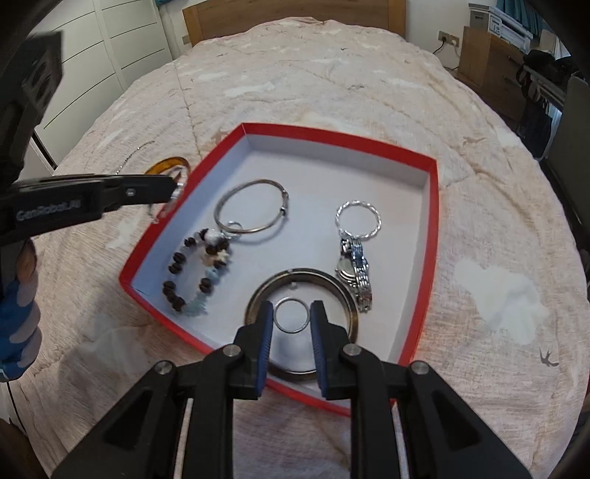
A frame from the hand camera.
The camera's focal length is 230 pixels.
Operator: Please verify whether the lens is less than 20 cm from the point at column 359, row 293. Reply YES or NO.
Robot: YES
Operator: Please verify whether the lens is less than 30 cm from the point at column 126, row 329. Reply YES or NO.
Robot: YES
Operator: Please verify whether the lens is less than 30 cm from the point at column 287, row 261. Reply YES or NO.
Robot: YES
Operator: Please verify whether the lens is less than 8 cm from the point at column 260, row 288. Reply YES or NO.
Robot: NO
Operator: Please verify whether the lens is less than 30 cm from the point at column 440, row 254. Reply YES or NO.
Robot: YES
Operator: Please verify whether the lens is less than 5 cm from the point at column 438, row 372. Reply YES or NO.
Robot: NO
